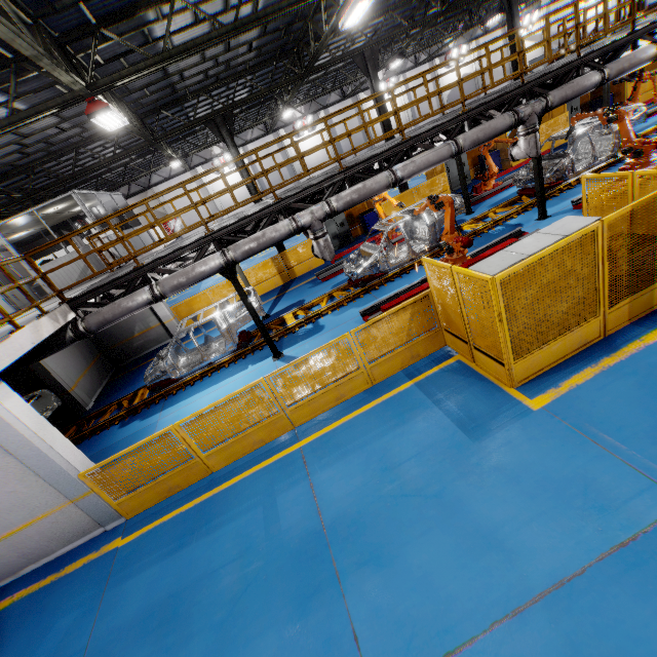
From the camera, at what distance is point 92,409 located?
42.8 feet

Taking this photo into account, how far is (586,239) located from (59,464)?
32.8 feet

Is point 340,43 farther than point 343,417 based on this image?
Yes

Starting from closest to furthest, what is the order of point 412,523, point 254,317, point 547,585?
1. point 547,585
2. point 412,523
3. point 254,317

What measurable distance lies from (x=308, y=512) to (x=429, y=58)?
36119 millimetres

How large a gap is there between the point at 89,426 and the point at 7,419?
6.92 metres

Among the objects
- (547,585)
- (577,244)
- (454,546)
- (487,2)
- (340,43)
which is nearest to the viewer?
(547,585)

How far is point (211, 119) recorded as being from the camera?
14922 mm

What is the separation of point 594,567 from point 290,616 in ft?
12.0

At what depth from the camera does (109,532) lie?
22.6 feet

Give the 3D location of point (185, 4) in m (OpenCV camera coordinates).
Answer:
(-3.38, -7.64, 7.75)

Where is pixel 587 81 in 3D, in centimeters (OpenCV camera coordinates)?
(747, -712, 947)

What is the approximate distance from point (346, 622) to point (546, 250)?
18.9 ft

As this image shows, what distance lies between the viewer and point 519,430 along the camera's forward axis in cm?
518

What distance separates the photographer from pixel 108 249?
12.5 metres

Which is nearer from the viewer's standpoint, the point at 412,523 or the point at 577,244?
the point at 412,523

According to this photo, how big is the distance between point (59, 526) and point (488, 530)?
7998mm

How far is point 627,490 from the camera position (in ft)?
13.1

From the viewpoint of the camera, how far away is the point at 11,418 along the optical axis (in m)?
5.68

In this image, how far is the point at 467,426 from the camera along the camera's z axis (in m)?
5.62

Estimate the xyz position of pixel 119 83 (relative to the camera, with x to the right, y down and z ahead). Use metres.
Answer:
(-5.04, -5.91, 7.93)

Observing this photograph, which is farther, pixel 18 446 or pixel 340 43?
pixel 340 43

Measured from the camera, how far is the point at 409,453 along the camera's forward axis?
18.5 feet
